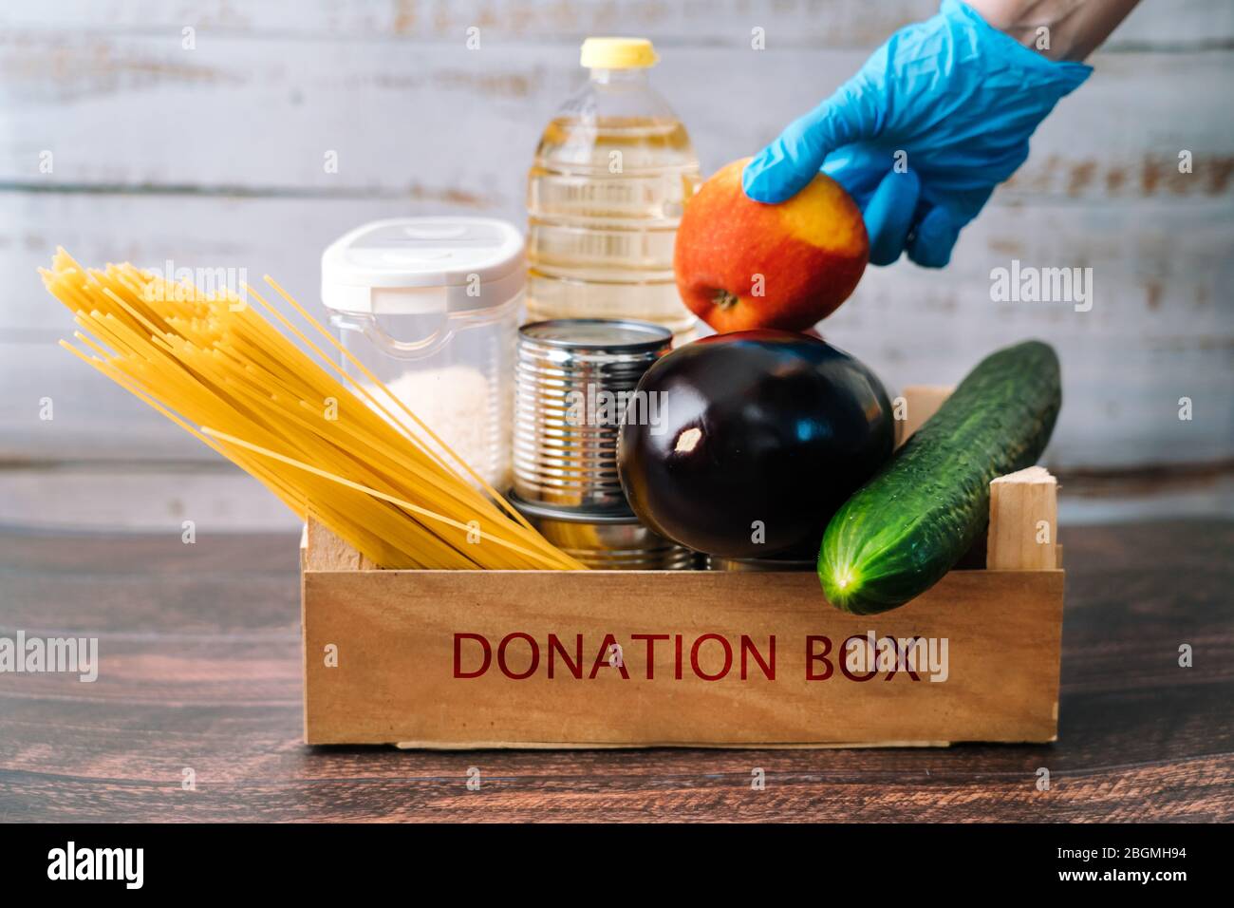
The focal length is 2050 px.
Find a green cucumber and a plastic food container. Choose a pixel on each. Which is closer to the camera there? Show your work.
Green cucumber: at (942, 484), depth ≈ 82.3 cm
Plastic food container: at (435, 324), depth ≈ 92.6 cm
Depths: 82.3 < 92.6
Closer: green cucumber
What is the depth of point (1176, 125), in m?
1.27
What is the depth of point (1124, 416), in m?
1.34
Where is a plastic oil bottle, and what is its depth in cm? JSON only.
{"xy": [611, 197], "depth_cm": 102.8}
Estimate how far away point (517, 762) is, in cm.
84.1
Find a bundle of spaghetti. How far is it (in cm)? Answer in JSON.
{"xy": [295, 419], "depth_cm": 81.9}
